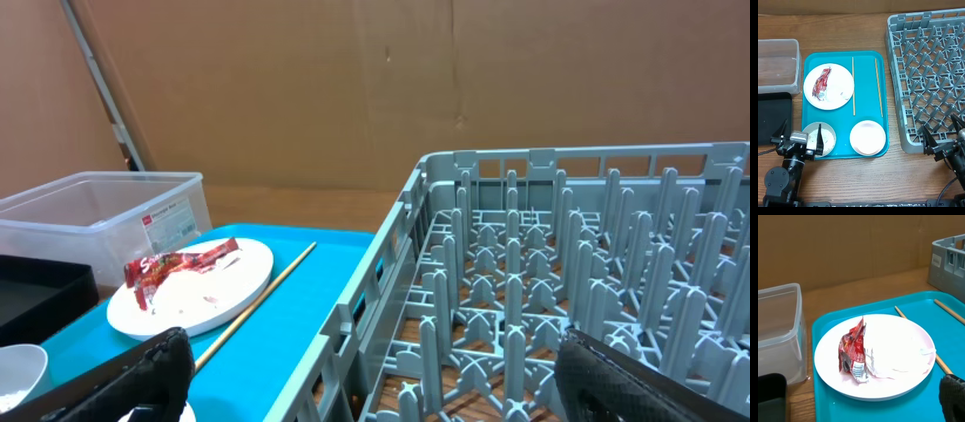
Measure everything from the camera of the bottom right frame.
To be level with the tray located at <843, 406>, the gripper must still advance 0.111 meters.
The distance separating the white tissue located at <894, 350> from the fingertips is 0.253 meters.
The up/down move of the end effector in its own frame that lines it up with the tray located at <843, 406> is 0.157 meters down.
